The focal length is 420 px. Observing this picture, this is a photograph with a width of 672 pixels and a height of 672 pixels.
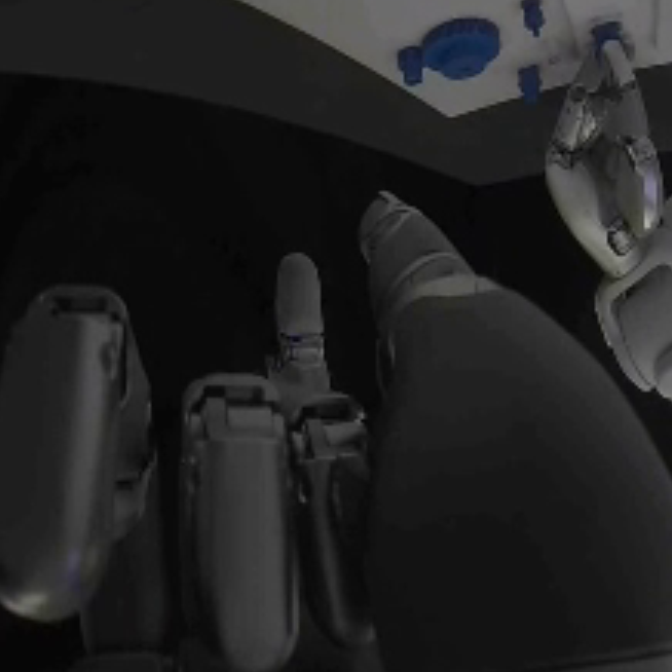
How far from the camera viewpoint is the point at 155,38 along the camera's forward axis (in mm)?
244

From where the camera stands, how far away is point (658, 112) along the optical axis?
1.325 ft

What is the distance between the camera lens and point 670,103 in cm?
37.1

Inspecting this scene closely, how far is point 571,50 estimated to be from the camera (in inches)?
11.13

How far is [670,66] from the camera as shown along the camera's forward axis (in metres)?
0.285

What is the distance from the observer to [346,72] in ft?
1.088

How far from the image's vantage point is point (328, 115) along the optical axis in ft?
1.378

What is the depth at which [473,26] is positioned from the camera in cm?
25.0

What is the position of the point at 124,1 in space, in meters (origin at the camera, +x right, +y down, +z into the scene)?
(-0.130, -0.157, 0.201)

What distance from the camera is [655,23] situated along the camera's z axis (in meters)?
0.216

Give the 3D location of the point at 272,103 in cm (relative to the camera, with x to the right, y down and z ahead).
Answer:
(-6.4, -17.9, 37.4)
